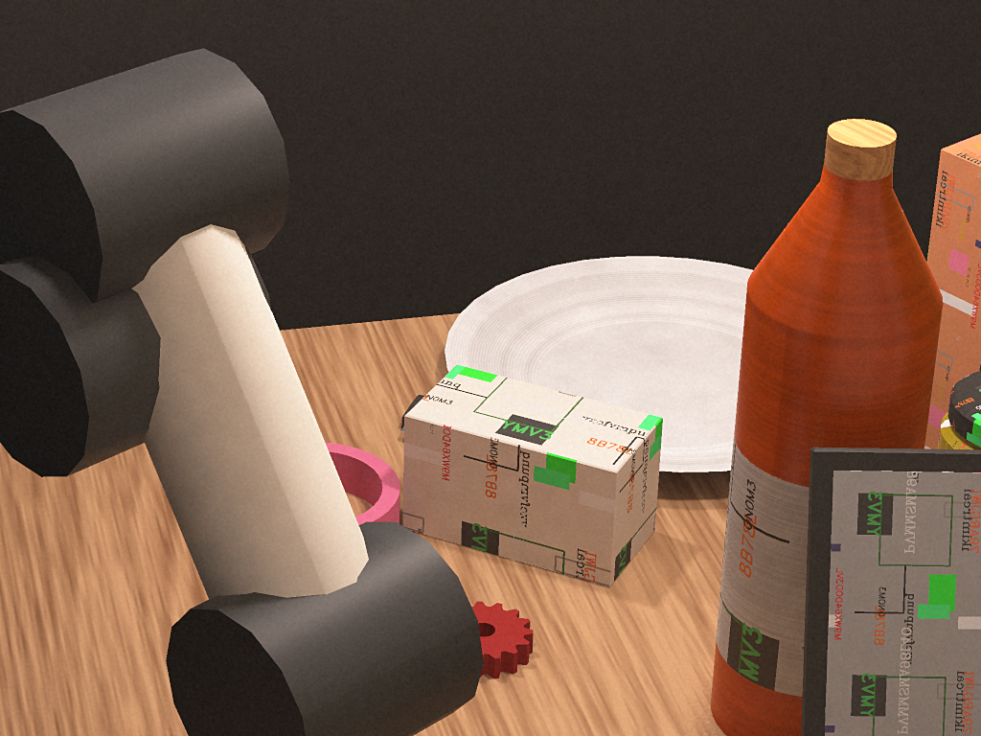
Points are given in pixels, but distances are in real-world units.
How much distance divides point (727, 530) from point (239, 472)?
0.351 metres

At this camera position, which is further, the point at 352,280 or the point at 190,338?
the point at 352,280

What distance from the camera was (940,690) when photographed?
113.8 centimetres

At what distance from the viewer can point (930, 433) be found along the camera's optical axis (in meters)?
1.445

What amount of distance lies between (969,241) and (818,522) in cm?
30.4

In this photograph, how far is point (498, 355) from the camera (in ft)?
5.167

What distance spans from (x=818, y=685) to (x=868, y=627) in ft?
0.110

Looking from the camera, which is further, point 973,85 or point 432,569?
point 973,85

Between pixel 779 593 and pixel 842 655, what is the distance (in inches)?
3.24

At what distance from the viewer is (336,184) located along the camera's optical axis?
1.905m

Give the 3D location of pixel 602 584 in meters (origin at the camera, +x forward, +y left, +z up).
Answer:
(1.382, -0.059, -0.114)

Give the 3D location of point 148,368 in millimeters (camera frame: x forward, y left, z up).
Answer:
(950, 124, 0)

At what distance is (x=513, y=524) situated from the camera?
4.560 ft

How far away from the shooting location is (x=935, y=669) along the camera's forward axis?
1137 mm

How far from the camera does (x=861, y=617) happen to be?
1134mm

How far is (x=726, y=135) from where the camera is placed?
6.453 feet

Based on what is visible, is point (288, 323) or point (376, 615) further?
point (288, 323)
